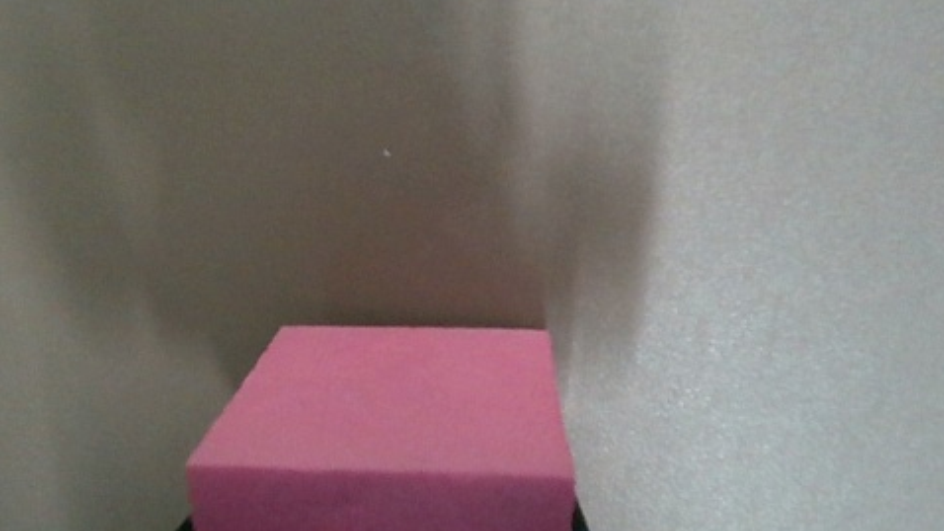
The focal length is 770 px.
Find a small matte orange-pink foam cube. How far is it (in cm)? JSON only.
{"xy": [384, 472], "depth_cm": 11.5}
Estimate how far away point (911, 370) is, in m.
0.16
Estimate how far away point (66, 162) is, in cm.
17.4
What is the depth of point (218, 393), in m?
0.18
